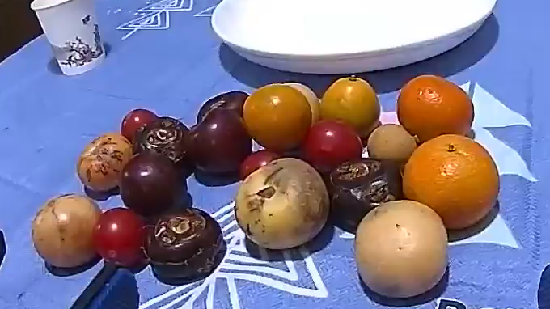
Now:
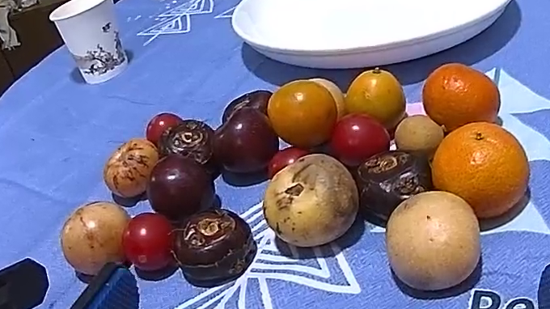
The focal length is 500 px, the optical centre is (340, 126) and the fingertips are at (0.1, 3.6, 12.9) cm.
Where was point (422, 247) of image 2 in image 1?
[390, 255]
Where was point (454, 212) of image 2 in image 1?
[424, 221]
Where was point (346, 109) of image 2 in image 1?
[321, 115]
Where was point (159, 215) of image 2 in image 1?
[131, 211]
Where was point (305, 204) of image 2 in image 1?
[276, 207]
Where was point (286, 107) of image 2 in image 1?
[261, 109]
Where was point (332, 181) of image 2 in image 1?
[304, 186]
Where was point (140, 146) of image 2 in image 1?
[114, 140]
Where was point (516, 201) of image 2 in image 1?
[485, 214]
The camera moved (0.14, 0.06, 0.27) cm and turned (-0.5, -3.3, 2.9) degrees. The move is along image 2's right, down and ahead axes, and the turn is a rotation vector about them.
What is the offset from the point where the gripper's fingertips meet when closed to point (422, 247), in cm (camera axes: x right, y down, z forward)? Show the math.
Same point in image 1: (390, 255)
Lens distortion: small
Without the rotation = (390, 255) rotated by (0.5, 3.3, -2.9) degrees = (426, 248)
Parallax in x = 426 − 422 = 4 px, too small to triangulate
Estimated depth ≈ 19.7 cm
Right of the camera = (x − centre x) × depth ÷ focal length = (422 − 340) × 19.7 ÷ 500 = 3.2 cm
Down from the camera = (y − centre y) × depth ÷ focal length = (247 − 126) × 19.7 ÷ 500 = 4.8 cm
From the fingertips = (right, down, depth) − fingertips = (3.2, 4.8, 19.7) − (0.1, 3.6, 12.9) = (3.1, 1.2, 6.8) cm
Between the fingers? no
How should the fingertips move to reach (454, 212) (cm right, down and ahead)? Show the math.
Same point in image 1: (424, 221)
Lens distortion: small
Without the rotation = (424, 221) rotated by (0.5, 3.3, -2.9) degrees = (458, 212)
Parallax in x = 458 − 454 = 4 px, too small to triangulate
Estimated depth ≈ 20.3 cm
Right of the camera ≈ 4.8 cm
Down from the camera ≈ 3.6 cm
From the fingertips = (right, down, depth) − fingertips = (4.8, 3.6, 20.3) − (0.1, 3.6, 12.9) = (4.7, 0.0, 7.4) cm
Between the fingers? no
